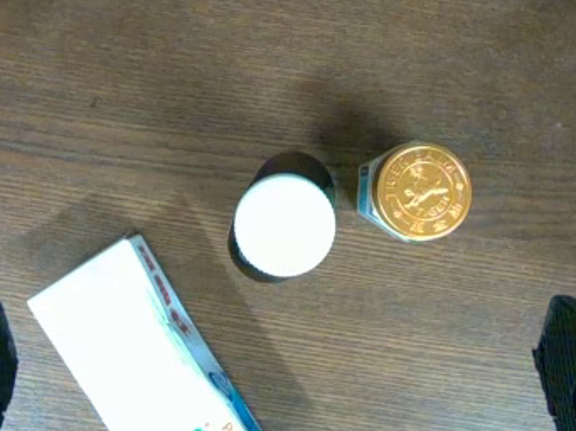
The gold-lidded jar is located 5.4 inches from the end effector's fingertips.
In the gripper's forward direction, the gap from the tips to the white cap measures 2.5 inches.
